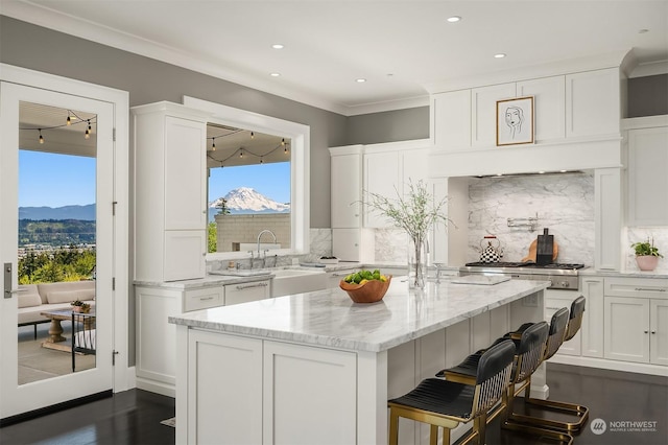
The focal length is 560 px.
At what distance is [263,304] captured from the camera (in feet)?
10.7

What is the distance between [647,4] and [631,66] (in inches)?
62.9

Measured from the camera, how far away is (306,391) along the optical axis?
8.07 feet

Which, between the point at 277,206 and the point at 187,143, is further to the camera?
the point at 277,206

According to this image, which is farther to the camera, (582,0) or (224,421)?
(582,0)

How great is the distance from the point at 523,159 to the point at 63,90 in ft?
14.4

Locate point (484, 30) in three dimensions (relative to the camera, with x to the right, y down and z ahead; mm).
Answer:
(1298, -1648, 4859)

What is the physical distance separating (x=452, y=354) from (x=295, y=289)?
244 cm

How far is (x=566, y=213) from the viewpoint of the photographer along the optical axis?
6238 mm

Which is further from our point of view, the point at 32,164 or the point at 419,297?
the point at 32,164

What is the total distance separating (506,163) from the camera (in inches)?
237

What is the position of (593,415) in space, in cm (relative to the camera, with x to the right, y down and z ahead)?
(189, 141, 412)

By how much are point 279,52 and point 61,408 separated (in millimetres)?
3598

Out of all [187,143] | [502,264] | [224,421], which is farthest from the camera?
[502,264]

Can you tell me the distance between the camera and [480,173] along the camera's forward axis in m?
6.19

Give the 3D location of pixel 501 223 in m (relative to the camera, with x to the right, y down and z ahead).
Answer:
(1.98, 0.01, 6.67)

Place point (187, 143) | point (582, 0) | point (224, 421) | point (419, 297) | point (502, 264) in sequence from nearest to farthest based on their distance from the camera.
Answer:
point (224, 421)
point (419, 297)
point (582, 0)
point (187, 143)
point (502, 264)

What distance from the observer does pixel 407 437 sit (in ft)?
10.1

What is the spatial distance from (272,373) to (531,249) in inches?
180

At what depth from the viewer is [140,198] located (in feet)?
16.3

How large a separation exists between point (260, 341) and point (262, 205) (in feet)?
15.0

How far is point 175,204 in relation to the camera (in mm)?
4887

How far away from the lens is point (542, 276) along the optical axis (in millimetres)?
5723
